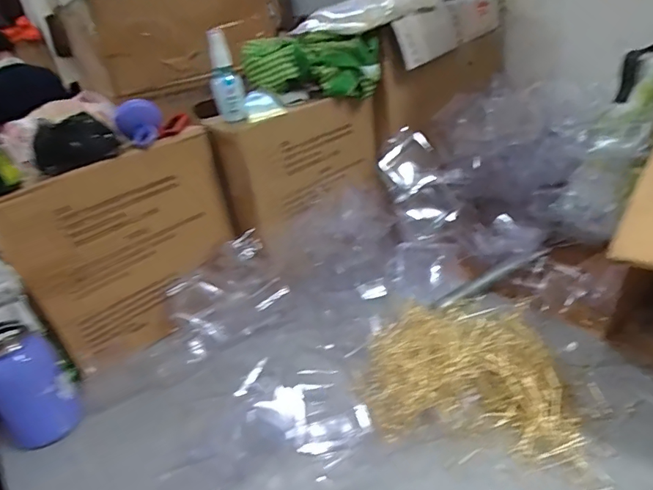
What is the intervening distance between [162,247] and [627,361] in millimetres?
622

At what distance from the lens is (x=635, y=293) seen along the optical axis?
0.56m

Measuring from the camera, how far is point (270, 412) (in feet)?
1.72

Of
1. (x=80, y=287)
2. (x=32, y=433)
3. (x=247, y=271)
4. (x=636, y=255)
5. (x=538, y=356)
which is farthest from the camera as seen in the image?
(x=247, y=271)

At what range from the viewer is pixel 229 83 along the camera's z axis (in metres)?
0.66

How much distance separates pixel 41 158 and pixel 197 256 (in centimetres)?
24.1

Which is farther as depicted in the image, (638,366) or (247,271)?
(247,271)

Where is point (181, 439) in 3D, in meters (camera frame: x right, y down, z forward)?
(-0.165, 0.221, 0.523)

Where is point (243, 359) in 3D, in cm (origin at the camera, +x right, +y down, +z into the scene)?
(-11.3, 15.6, 62.7)

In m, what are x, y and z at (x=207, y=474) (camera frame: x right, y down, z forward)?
(-0.123, 0.238, 0.476)

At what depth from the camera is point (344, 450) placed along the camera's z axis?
466 millimetres

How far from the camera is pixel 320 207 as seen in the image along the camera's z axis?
75.5cm

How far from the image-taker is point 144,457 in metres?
0.51

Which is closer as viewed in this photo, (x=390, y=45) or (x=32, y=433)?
(x=32, y=433)

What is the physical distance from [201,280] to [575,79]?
74.8 cm

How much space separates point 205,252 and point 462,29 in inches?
24.08

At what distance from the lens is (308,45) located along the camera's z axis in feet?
2.38

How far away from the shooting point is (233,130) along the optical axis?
0.65 m

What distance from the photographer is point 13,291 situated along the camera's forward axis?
57.0cm

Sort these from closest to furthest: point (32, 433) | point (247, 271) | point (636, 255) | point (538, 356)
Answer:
point (636, 255) < point (538, 356) < point (32, 433) < point (247, 271)

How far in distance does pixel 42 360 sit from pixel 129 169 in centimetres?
25.1

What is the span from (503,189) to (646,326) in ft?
1.25

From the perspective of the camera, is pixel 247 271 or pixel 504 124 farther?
pixel 504 124
